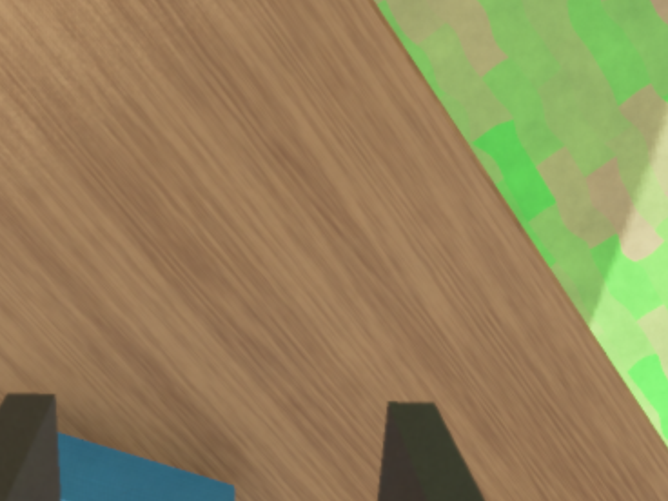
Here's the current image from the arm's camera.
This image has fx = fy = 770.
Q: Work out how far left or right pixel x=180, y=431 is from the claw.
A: 1.7 centimetres to the left.
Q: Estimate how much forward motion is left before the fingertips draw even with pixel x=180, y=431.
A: About 14.2 centimetres.
